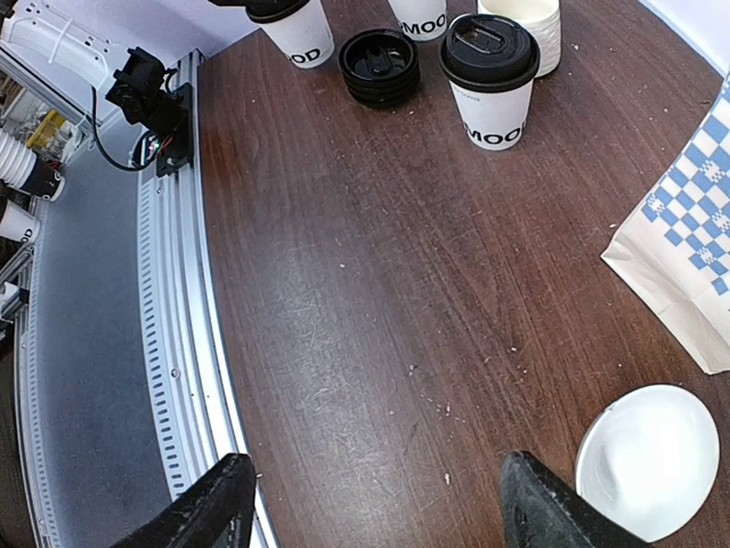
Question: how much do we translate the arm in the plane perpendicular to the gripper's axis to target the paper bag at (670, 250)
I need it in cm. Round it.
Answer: 20 centimeters right / 2 centimeters up.

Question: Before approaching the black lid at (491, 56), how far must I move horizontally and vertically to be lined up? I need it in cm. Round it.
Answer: 9 centimeters right / 14 centimeters up.

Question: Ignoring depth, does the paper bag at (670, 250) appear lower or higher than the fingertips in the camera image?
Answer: Higher.

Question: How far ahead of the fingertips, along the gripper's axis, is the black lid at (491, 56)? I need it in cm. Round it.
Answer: About 25 centimeters.

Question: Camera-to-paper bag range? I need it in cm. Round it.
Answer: About 21 centimeters.

